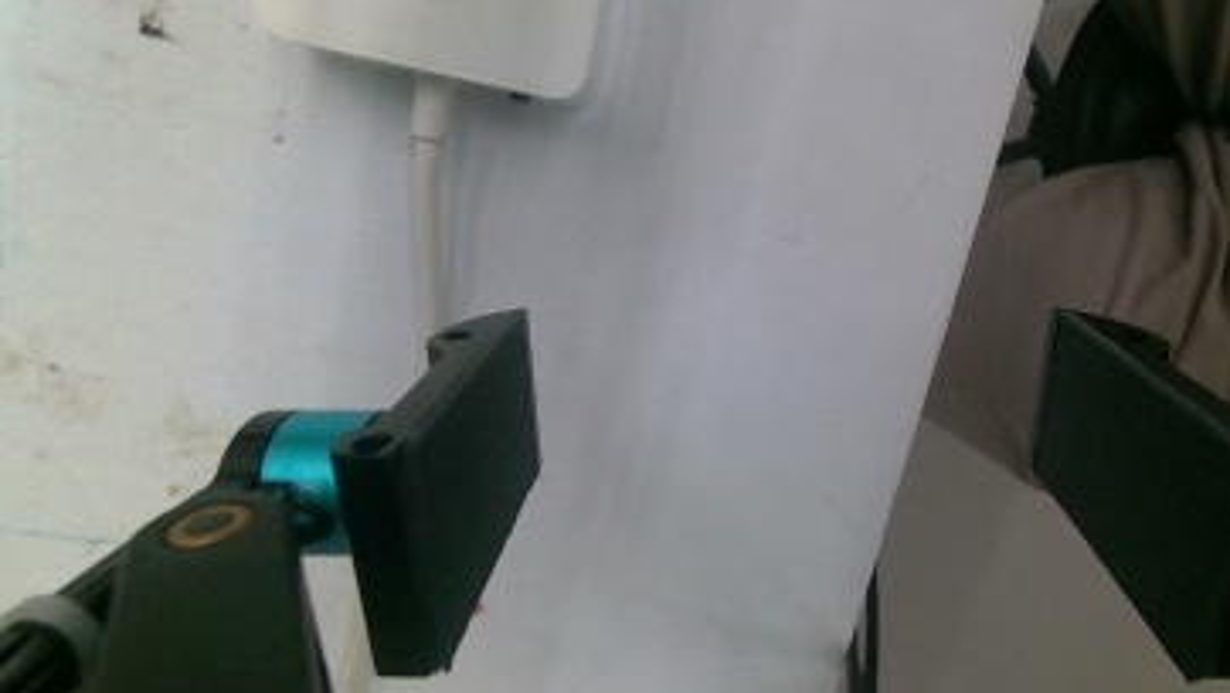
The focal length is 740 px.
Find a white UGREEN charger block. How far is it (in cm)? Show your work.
Pixel: (473, 11)
Endpoints: (259, 20), (596, 20)
Size in the image = 596 - 259 = 337 px
Real size ≈ 8.5 cm
Distance = focal length * real size / size in the image = 740 * 8.5 / 337 = 18.7 cm
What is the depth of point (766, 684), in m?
0.287
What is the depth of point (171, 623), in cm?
5.5
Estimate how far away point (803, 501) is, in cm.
26.9
